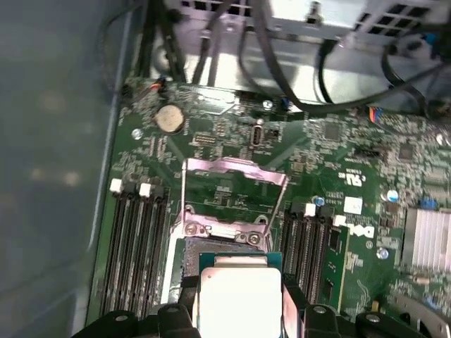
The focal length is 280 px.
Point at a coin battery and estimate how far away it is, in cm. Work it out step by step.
Location: (169, 118)
Edge pixels: (160, 108), (181, 129)
Span in pixels = √((181 − 160)² + (129 − 108)²) = 30 px
True span ≈ 2.2 cm
Distance from the camera = focal length × true span ÷ span in pixels = 280 × 2.2 ÷ 30 = 20.5 cm
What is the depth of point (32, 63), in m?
0.119
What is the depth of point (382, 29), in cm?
21.3
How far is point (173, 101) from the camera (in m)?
0.213
